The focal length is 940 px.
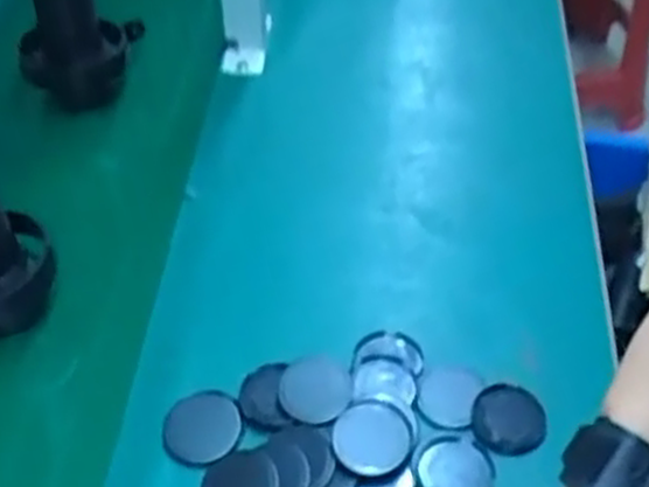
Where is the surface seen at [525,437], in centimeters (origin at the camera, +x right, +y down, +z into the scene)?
(13.6, 13.1, 63.8)

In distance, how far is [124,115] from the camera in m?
0.97

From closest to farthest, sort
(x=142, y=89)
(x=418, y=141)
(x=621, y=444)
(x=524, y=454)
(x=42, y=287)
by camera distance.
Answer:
(x=621, y=444)
(x=524, y=454)
(x=42, y=287)
(x=418, y=141)
(x=142, y=89)

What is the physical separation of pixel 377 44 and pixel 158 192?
30.0 centimetres

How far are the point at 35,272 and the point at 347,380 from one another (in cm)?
24.0

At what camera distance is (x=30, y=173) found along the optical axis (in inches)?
39.39

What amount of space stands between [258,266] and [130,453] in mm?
190

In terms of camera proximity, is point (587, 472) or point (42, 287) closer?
point (587, 472)

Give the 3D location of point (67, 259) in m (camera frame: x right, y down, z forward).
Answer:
(-0.300, 0.019, 1.096)

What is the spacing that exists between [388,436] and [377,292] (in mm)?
131

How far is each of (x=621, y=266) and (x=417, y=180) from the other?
526mm

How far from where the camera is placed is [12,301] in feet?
2.23

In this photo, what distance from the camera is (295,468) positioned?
612 millimetres

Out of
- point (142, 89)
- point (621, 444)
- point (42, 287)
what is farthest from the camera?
point (142, 89)

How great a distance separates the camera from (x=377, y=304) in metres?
0.71

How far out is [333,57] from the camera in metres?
0.95

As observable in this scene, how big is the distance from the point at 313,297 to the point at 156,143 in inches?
15.09

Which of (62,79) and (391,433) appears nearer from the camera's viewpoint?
(391,433)

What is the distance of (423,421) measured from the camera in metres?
0.64

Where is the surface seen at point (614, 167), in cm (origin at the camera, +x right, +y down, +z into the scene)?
(42.3, -11.1, 136.5)

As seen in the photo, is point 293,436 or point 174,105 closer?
point 293,436

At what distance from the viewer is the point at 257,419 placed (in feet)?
2.11

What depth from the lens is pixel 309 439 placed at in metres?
0.63
